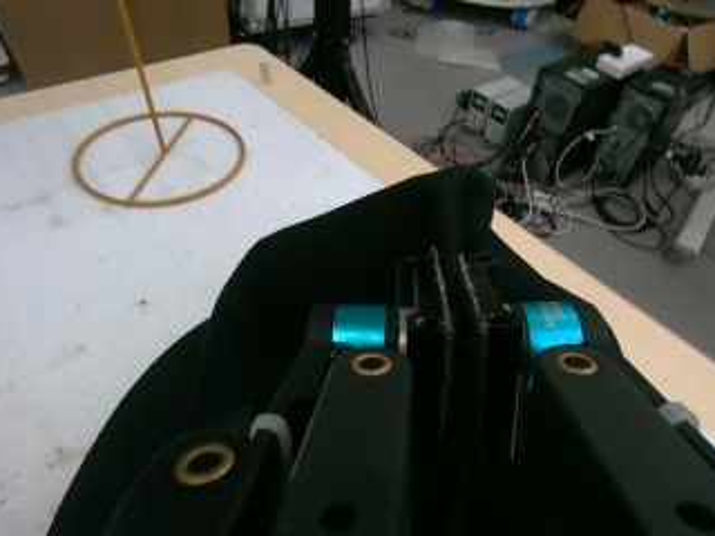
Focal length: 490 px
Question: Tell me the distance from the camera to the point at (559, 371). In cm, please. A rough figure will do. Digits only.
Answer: 7

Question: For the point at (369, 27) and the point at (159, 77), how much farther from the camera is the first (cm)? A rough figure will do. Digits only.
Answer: 183

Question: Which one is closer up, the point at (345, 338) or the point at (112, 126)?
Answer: point at (345, 338)

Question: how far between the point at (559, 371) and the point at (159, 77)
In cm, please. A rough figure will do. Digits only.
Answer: 68

